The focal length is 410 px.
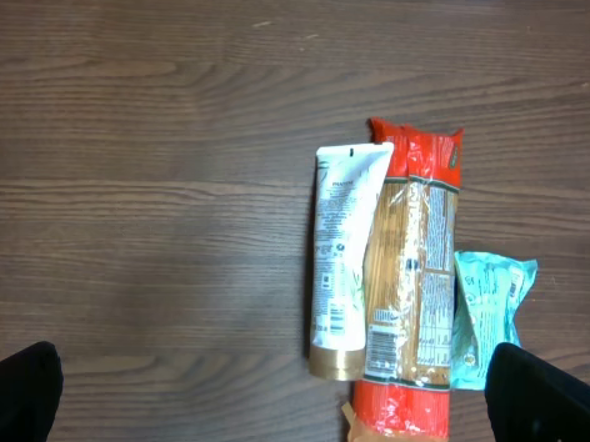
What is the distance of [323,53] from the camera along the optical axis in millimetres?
423

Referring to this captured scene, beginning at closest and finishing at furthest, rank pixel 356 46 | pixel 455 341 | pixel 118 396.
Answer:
pixel 118 396
pixel 455 341
pixel 356 46

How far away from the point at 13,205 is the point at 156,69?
0.19 meters

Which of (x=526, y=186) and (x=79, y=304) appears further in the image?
(x=526, y=186)

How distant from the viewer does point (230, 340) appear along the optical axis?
14.71 inches

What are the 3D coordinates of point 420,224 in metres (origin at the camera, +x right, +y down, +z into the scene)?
(0.113, 0.003, 0.375)

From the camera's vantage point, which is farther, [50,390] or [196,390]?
[196,390]

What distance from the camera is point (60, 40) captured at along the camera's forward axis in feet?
1.25

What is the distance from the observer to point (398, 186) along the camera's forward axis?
377 millimetres

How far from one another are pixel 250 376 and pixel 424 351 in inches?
6.19

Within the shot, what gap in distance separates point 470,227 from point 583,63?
0.24 metres

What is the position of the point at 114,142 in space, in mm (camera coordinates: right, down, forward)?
(-174, -75, 378)

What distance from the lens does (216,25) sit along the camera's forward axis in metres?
0.41

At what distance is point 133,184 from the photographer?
376 mm

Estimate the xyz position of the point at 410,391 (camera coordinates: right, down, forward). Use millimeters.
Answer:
(99, 147, 354)

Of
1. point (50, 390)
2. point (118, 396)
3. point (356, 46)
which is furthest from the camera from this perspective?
point (356, 46)

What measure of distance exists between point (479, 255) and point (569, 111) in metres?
0.20

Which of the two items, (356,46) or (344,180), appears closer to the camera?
(344,180)

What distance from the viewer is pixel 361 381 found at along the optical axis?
36.3 cm

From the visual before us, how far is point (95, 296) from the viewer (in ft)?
1.18

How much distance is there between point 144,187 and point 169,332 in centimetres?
13.8

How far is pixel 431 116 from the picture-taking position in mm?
432

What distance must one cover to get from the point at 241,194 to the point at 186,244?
71 mm
